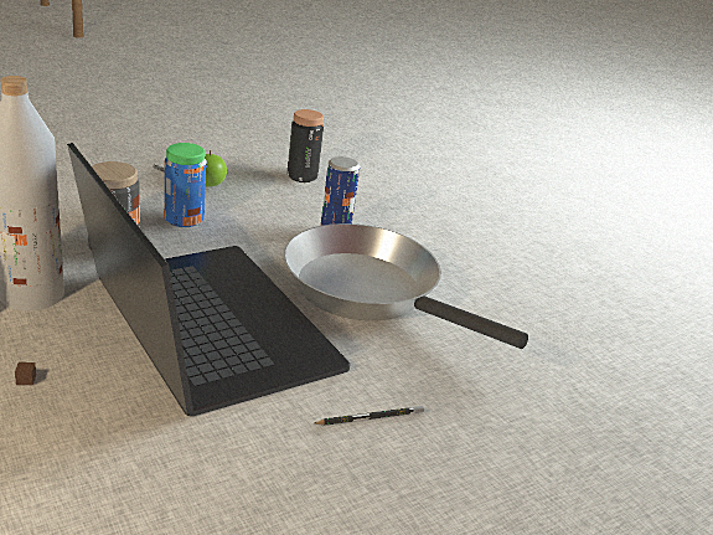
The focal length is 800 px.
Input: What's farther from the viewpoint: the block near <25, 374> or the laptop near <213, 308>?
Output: the laptop
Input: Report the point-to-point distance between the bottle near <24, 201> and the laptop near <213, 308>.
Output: 0.290 meters
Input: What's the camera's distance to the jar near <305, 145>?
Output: 1.495 meters
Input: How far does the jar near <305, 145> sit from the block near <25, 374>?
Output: 0.738 meters
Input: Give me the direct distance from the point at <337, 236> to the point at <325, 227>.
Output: 0.026 meters
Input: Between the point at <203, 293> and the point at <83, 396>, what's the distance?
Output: 0.259 meters
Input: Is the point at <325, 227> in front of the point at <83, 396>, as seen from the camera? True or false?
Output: false
